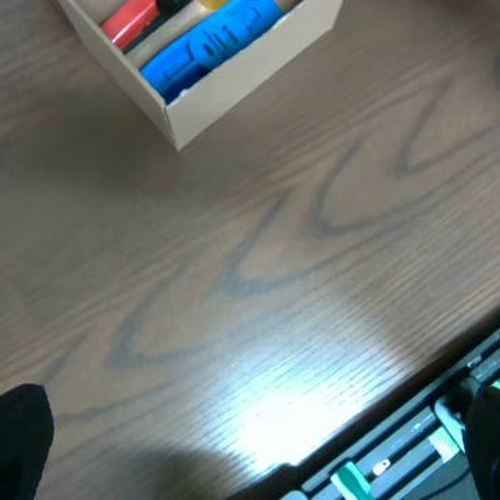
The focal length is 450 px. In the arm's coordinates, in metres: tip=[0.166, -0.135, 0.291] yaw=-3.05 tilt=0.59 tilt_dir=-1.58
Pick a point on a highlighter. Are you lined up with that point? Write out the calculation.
Highlighter: at (225, 34)
Spot straight below the gripper: (228, 333)
Error right in the image ≈ -0.008 m
Error up in the image ≈ 0.258 m
Image right, in the arm's axes = (cos(yaw), sin(yaw)) = (cos(-3.05), sin(-3.05)) = (-0.996, -0.091)
Image up, in the arm's axes = (-sin(yaw), cos(yaw)) = (0.091, -0.996)
Move = error right × image right + error up × image up = -0.008 × (-0.996, -0.091) + 0.258 × (0.091, -0.996) = (0.031, -0.256) m
Goal = tip + move = (0.166, -0.135) + (0.031, -0.256) = (0.197, -0.391) m
Length of the move = √(0.031² + (-0.256)²) = 0.258 m
Lined up (within 0.02 m)? 0.258 ≥ 0.02, so no
